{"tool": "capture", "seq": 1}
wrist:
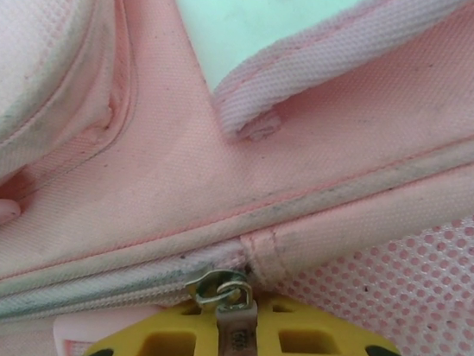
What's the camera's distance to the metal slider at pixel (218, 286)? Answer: 3.0 inches
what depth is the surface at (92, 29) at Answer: 2.9 inches
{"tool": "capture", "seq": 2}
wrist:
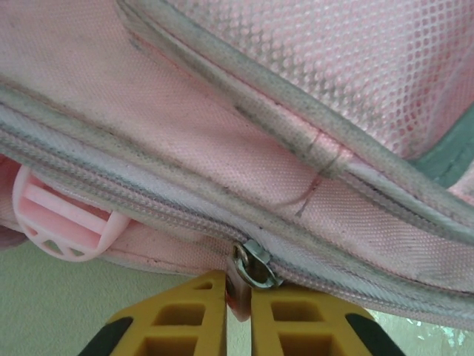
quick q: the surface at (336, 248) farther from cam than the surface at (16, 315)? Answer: no
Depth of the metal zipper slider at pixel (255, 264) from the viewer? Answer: 2.9 inches
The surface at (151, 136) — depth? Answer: 2.6 inches
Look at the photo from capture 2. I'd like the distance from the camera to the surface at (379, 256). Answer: 2.8 inches
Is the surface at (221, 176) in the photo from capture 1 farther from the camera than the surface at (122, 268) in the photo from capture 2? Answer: no
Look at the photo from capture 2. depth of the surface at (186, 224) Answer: 2.9 inches
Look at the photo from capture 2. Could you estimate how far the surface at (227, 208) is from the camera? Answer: 2.8 inches
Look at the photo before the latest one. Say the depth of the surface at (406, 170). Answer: 2.9 inches
